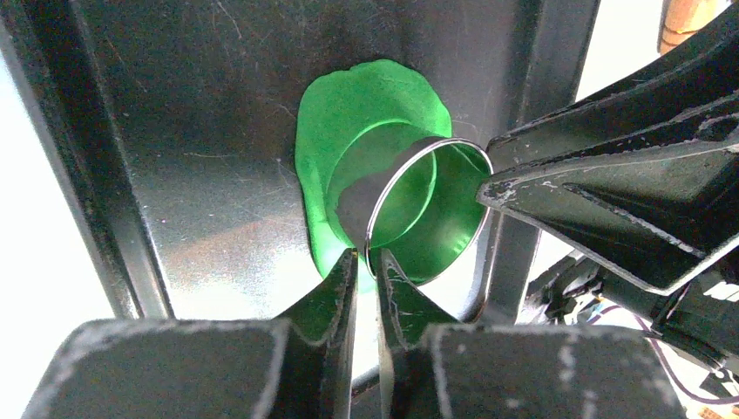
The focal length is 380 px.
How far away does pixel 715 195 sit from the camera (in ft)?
0.412

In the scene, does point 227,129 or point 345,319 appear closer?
point 345,319

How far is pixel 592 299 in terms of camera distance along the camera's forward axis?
461 millimetres

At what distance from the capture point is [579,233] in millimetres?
153

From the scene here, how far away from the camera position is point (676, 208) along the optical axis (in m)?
0.133

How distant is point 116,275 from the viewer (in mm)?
130

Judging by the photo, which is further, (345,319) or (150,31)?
(150,31)

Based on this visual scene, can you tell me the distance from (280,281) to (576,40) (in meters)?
0.204

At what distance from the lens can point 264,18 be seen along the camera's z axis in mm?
127

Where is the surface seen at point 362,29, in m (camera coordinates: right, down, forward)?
(-0.004, -0.073, 0.150)

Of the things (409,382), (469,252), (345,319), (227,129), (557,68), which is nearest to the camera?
(409,382)

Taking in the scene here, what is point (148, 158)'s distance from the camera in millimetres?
123

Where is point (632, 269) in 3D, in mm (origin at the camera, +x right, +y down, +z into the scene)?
(102, 23, 145)

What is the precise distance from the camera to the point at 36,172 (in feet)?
0.354

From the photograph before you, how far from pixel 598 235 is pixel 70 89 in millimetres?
188

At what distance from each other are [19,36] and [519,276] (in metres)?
0.289

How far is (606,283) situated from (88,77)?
1.532 feet

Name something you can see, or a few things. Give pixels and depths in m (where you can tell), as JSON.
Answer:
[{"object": "black tray", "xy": [218, 131], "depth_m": 0.133}, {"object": "ring", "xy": [383, 197]}, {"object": "dough", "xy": [349, 106], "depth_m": 0.156}]
